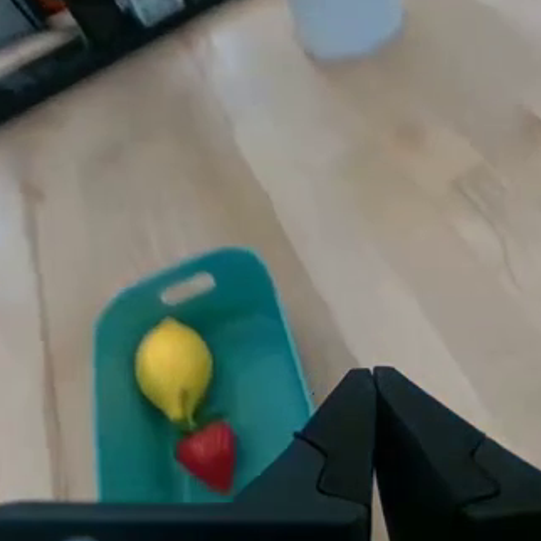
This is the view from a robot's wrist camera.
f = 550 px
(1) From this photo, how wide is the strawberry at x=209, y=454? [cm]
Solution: roughly 2.9cm
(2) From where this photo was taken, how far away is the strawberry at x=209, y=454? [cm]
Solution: roughly 27.0cm
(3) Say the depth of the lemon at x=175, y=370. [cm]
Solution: roughly 29.3cm
